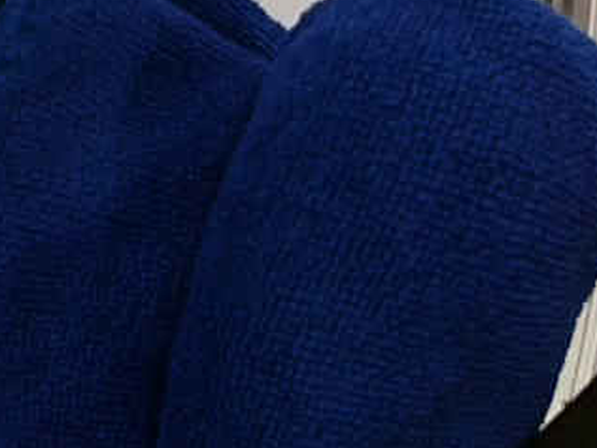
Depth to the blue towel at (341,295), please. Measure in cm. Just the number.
6.4
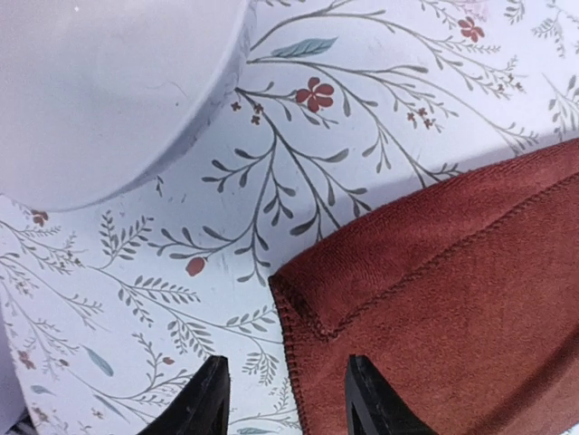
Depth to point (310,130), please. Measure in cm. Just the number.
12.8
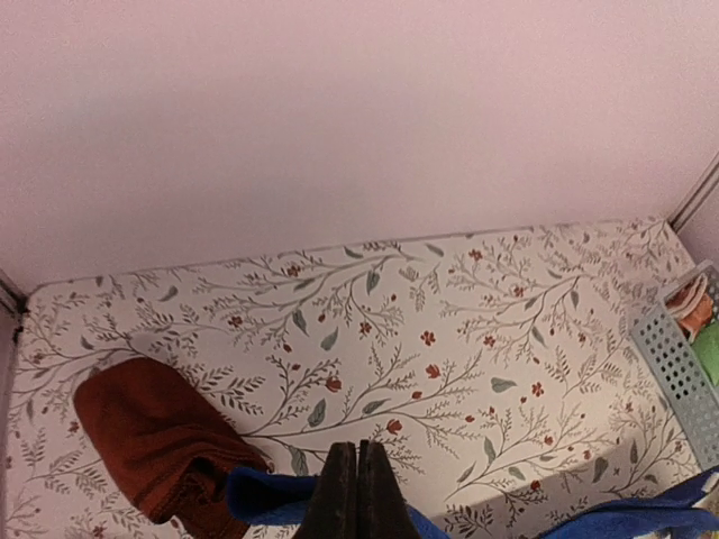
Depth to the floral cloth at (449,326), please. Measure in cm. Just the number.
42.5
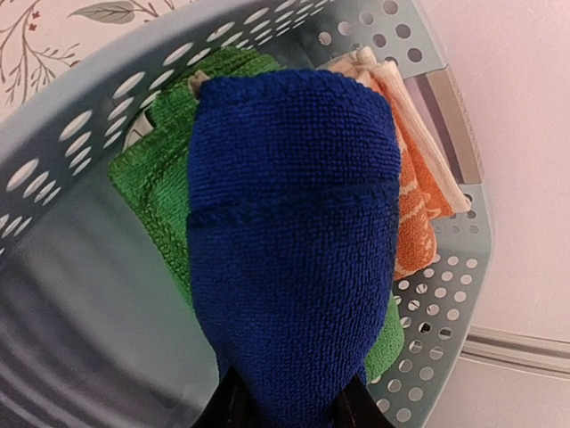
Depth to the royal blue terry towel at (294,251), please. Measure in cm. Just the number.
5.9
